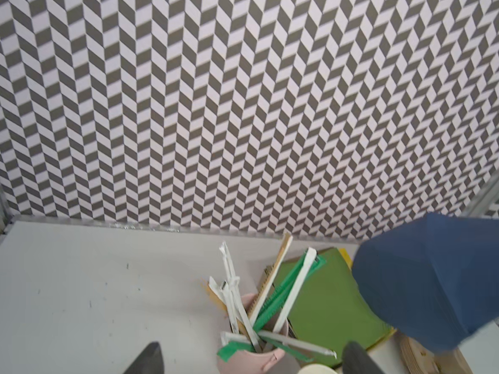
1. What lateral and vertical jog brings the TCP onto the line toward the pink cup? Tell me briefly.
About 0.003 m to the right and 0.336 m down.
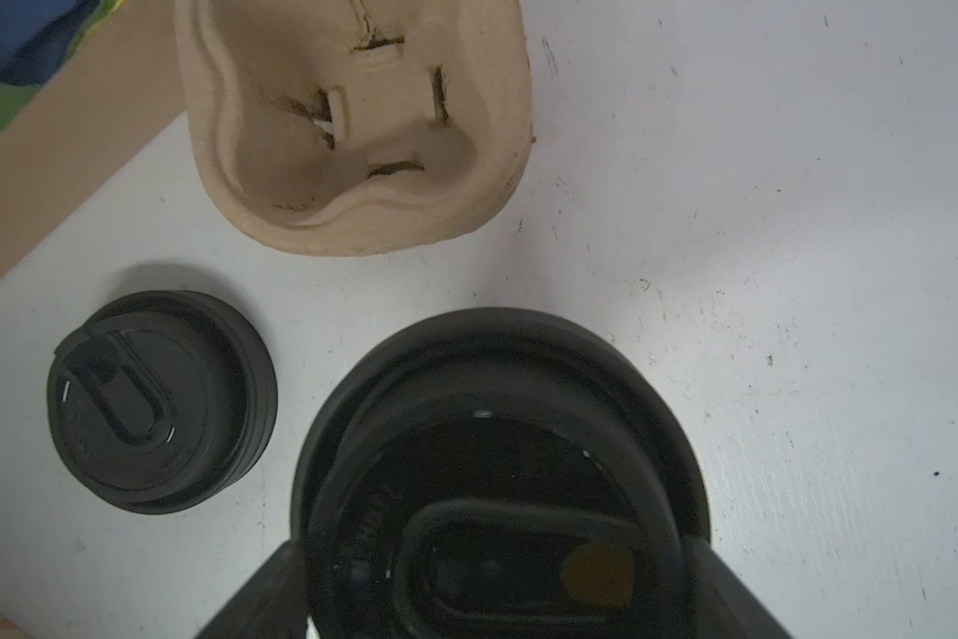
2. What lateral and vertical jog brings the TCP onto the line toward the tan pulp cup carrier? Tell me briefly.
About 0.042 m to the left and 0.084 m up.
